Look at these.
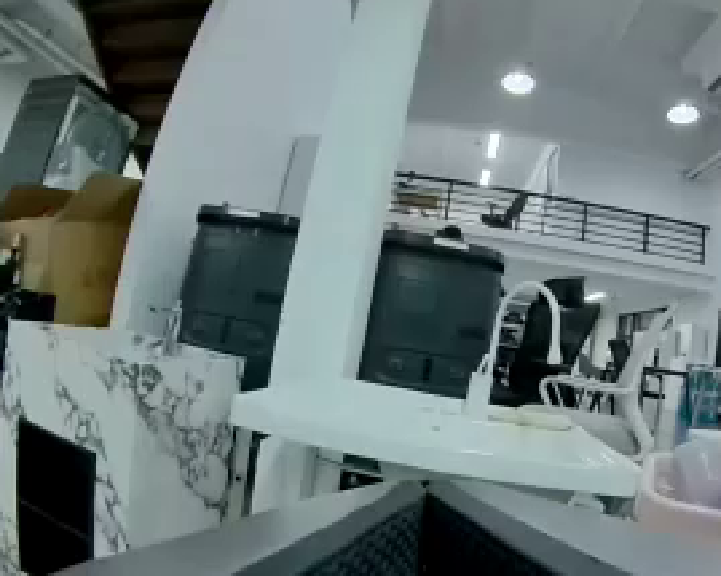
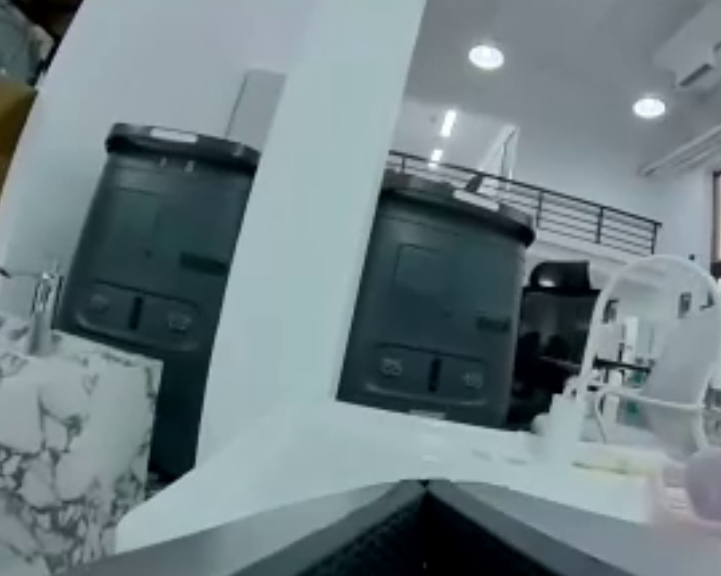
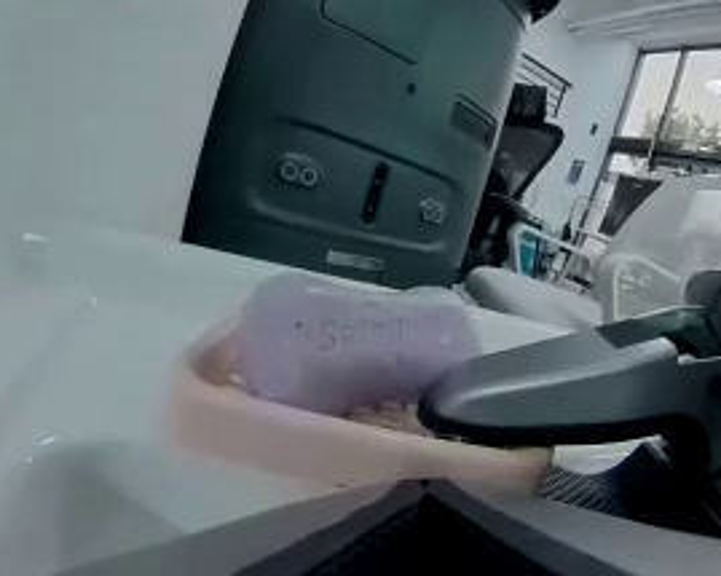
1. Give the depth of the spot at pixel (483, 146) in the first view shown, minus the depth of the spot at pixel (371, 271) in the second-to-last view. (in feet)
18.4 ft.
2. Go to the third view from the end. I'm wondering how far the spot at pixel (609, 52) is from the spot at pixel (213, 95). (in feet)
Roughly 19.5 ft.
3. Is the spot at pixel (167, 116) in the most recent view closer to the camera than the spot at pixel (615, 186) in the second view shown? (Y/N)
Y.
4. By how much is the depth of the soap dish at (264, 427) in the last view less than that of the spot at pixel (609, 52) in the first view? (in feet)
15.5 ft.
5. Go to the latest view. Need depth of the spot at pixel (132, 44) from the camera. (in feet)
Roughly 1.0 ft.
